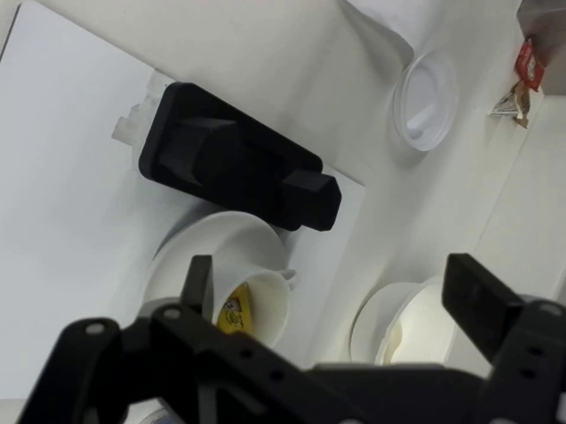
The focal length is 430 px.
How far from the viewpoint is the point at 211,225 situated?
0.28 m

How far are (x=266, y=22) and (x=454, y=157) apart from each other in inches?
12.64

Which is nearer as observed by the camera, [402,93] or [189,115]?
[189,115]

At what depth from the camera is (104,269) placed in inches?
9.81

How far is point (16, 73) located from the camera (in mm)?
195

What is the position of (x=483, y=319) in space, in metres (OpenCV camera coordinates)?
(0.061, 0.033, 0.138)

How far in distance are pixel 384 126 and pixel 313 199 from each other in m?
0.16

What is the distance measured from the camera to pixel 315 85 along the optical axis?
33.7 cm

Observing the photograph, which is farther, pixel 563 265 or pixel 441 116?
pixel 563 265

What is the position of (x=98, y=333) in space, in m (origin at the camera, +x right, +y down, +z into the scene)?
(-0.045, 0.029, 0.101)

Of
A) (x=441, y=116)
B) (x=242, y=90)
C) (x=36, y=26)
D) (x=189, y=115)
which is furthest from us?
(x=441, y=116)

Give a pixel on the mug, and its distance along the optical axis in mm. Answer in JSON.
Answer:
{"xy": [272, 305], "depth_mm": 283}

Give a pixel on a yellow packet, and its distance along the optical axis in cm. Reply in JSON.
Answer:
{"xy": [235, 309], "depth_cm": 27.7}

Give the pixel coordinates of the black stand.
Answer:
(240, 158)

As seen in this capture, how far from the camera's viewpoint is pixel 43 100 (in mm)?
205

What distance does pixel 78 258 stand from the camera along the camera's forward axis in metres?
0.24

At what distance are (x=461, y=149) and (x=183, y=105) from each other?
0.39 metres

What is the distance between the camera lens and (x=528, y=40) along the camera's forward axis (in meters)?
0.57

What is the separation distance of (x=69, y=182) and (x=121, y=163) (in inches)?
1.19

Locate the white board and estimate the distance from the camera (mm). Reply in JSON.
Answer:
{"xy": [35, 224], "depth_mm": 217}

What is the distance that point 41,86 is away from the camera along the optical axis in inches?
7.99
